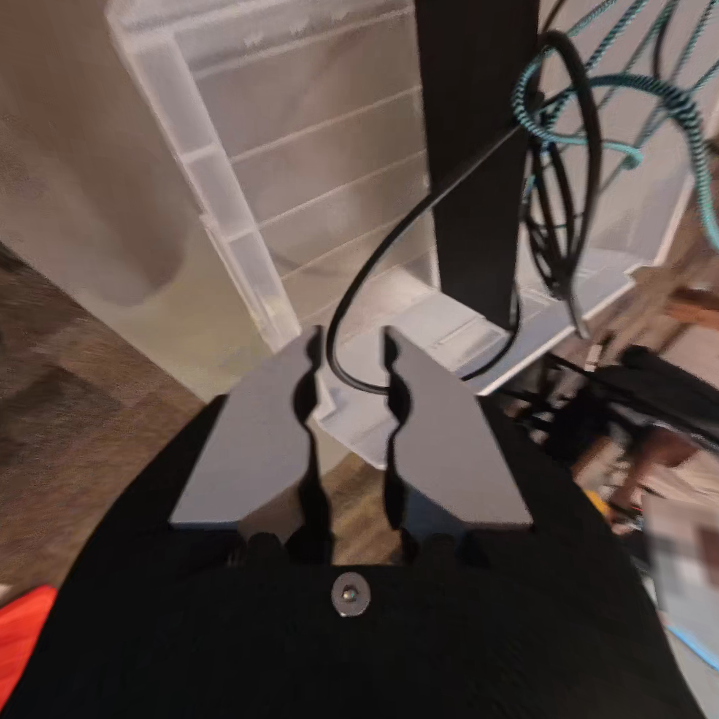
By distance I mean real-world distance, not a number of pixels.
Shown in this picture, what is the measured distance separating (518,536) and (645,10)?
319 millimetres

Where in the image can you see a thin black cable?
(352,291)

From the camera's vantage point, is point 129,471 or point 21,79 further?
point 129,471

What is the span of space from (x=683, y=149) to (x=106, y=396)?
1.109 meters

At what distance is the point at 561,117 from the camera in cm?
28.2

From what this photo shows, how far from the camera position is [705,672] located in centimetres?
445.4

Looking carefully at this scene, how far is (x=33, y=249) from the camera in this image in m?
0.149

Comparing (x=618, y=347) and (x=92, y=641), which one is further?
(x=618, y=347)

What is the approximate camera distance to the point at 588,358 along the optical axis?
2571 millimetres

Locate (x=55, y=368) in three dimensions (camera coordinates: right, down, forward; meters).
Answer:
(-0.710, 0.023, 0.780)

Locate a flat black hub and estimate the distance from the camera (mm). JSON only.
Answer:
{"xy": [475, 128], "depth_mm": 189}

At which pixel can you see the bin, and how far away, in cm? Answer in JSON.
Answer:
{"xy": [299, 128], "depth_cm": 18.4}

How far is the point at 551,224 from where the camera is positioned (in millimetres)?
176

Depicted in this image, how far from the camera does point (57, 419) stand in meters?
0.835

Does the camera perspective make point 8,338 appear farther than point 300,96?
Yes

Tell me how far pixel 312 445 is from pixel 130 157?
0.163 metres

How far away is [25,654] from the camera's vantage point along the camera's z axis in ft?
3.121

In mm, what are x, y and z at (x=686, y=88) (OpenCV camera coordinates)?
(201, -167, 213)

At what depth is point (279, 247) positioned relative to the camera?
0.209m

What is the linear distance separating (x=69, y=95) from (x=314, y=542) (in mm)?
265
